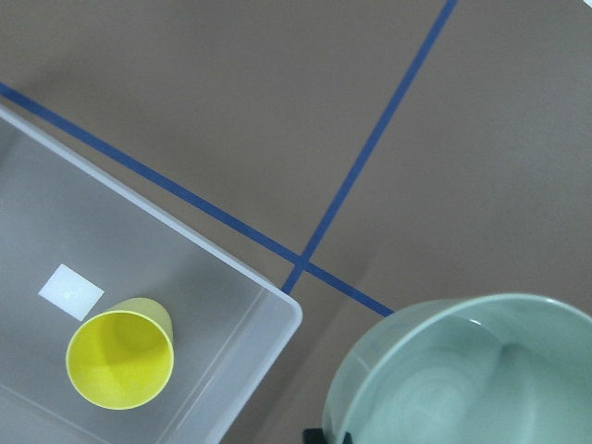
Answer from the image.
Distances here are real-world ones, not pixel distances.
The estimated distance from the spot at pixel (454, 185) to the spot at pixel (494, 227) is 6.2 cm.
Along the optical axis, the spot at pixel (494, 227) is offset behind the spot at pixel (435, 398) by 23.0 cm.
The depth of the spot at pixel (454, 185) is 42.7 cm.
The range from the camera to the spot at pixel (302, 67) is 38.9 cm.
